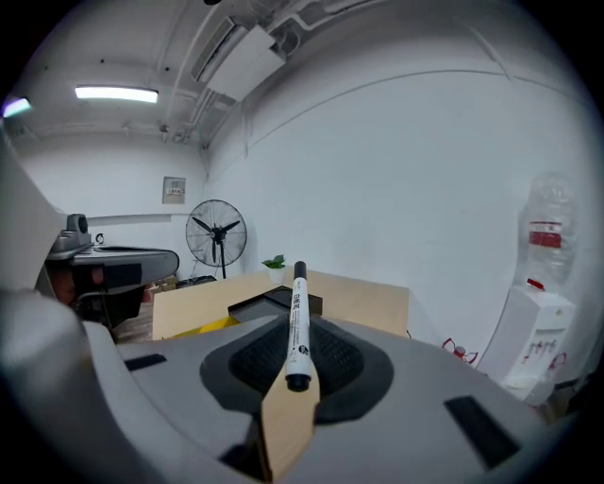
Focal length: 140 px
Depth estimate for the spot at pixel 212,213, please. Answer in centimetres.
141.0
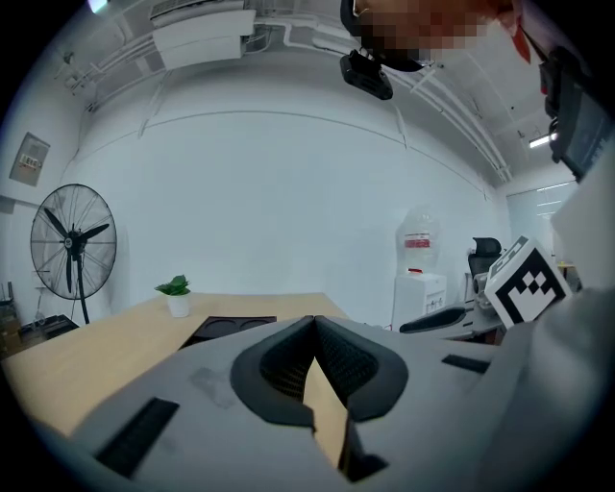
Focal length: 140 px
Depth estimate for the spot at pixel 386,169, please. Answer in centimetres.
106.8
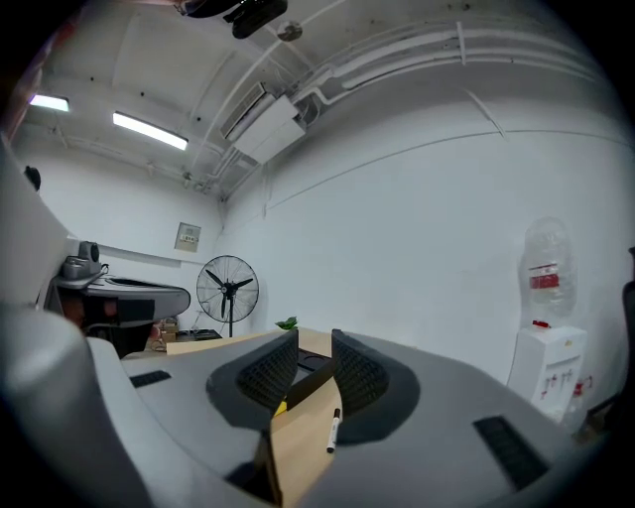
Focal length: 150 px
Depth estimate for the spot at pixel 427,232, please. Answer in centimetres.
77.4
